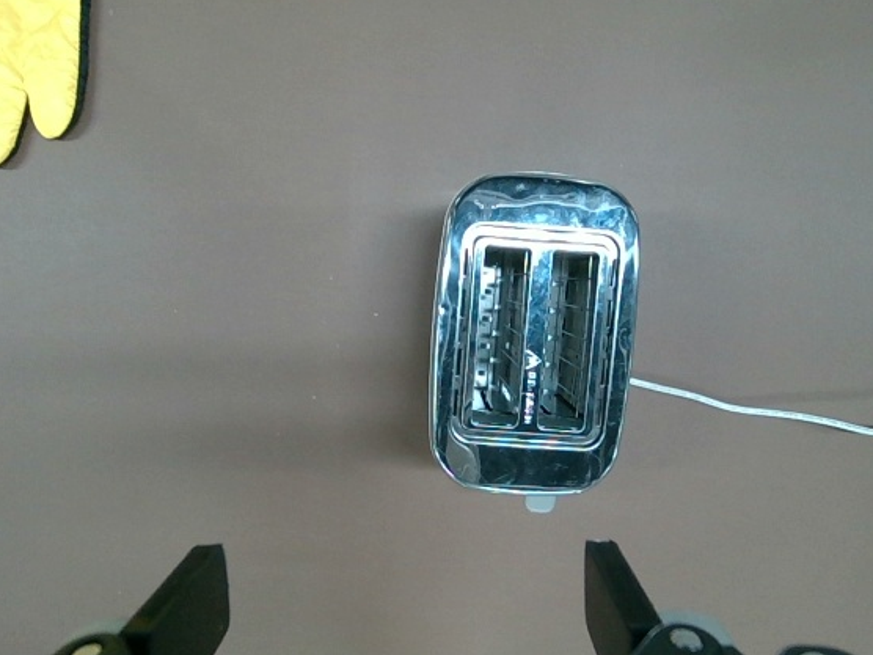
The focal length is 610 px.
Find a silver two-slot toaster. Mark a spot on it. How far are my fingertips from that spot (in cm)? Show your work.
Where the fingertips would meet: at (406, 553), depth ≈ 16.4 cm
Silver two-slot toaster: at (539, 252), depth ≈ 46.1 cm
Forward = object depth - fingertip depth = 46.1 - 16.4 = 29.7 cm
Right of the fingertips ≈ 8.1 cm
Down from the fingertips ≈ -12.1 cm
Straight-line distance = sqrt(forward^2 + right^2 + down^2) = sqrt(29.7^2 + 8.1^2 + (-12.1)^2) = 33.1 cm
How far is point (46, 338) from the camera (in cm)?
64.3
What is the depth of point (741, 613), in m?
0.69
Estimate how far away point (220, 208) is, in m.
0.64
